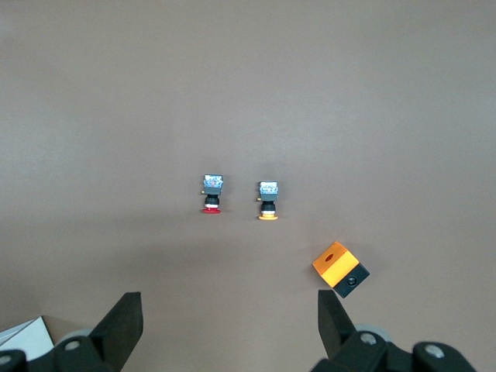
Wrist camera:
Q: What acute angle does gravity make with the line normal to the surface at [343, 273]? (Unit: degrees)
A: About 1 degree.
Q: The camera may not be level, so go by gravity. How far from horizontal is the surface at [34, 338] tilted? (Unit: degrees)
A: About 90 degrees.
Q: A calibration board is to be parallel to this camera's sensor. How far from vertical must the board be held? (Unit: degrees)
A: About 85 degrees.
